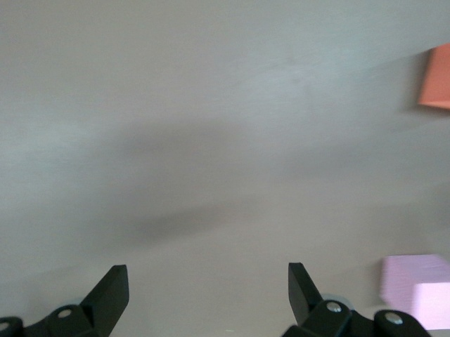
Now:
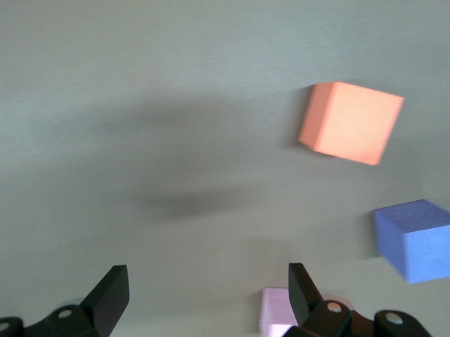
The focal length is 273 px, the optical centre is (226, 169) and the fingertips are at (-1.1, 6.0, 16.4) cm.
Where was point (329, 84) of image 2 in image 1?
out of view
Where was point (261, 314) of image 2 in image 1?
[383, 283]
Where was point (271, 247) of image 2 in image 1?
[395, 213]
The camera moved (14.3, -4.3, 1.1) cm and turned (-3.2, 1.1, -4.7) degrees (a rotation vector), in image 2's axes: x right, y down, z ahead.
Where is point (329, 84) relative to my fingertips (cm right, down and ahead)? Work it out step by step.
In image 1: out of view, so can't triangulate
Depth ≈ 25.1 cm
Right of the camera = (x − centre x) × depth ÷ focal length = (329 − 226) × 25.1 ÷ 273 = 9.5 cm
Down from the camera = (y − centre y) × depth ÷ focal length = (84 − 169) × 25.1 ÷ 273 = -7.8 cm
From the fingertips = (right, down, depth) − fingertips = (9.5, -7.8, 25.1) − (-1.1, 6.0, 16.4) = (10.6, -13.8, 8.7) cm
Would the fingertips close on that exact spot? no
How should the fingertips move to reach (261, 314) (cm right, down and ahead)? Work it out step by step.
In image 1: (383, 283)
Lens distortion: small
Without the rotation = (383, 283) rotated by (3.2, -1.1, 4.7) degrees = (364, 276)
Shift in x = 364 − 261 = 103 px
Pixels from centre = 364 − 226 = 138 px
Depth = (focal length × move right − pixels from centre × move ahead) ÷ shift = (273 × 14.3 − 138 × 1.1) ÷ 103 = (3903.9 − 151.8) ÷ 103 = 3752.1 ÷ 103 = 36.4 cm
Right of the camera ≈ 4.6 cm
Down from the camera ≈ 19.5 cm
From the fingertips = (right, down, depth) − fingertips = (4.6, 19.5, 36.4) − (-1.1, 6.0, 16.4) = (5.7, 13.5, 20.0) cm
Would the fingertips close on that exact spot? no
